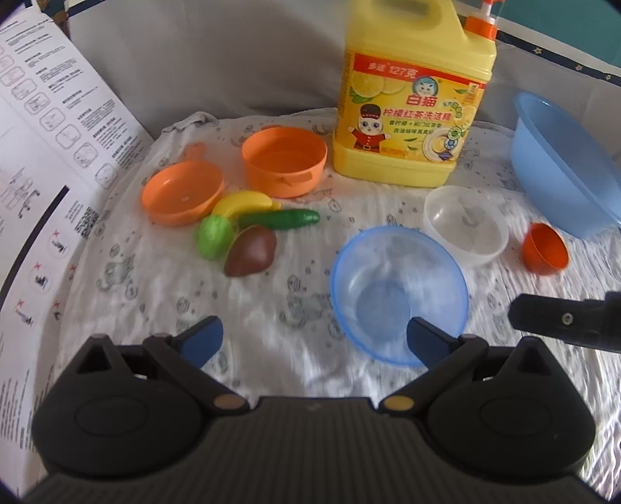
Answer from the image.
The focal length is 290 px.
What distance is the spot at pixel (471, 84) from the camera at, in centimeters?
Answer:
The spot at pixel (471, 84) sits 21 cm from the camera.
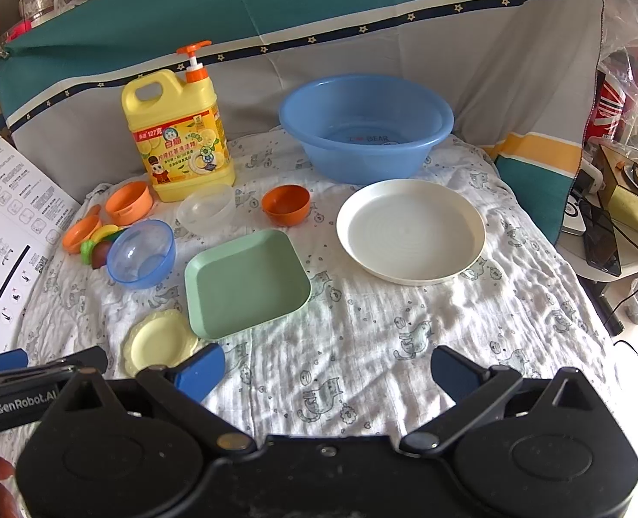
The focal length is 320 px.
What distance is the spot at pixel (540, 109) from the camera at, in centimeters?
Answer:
The spot at pixel (540, 109) sits 43 cm from the camera.
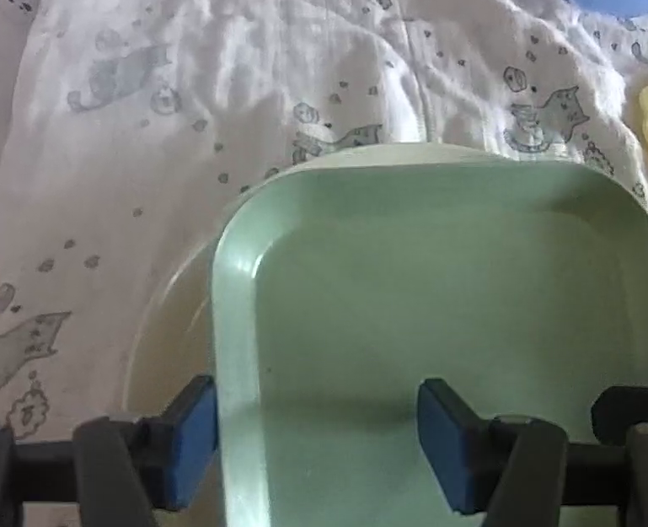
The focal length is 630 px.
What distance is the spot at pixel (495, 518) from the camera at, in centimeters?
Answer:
The spot at pixel (495, 518) sits 7 cm from the camera.
